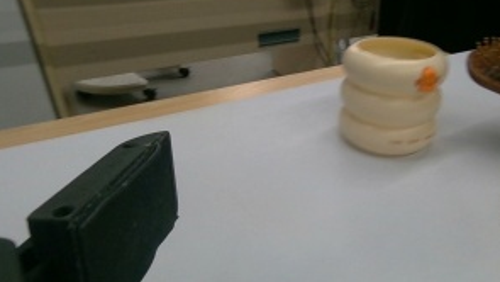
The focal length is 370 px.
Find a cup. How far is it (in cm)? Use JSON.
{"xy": [395, 65], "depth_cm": 32.4}
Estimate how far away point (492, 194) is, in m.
0.32
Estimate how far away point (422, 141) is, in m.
0.36
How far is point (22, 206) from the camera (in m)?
0.29
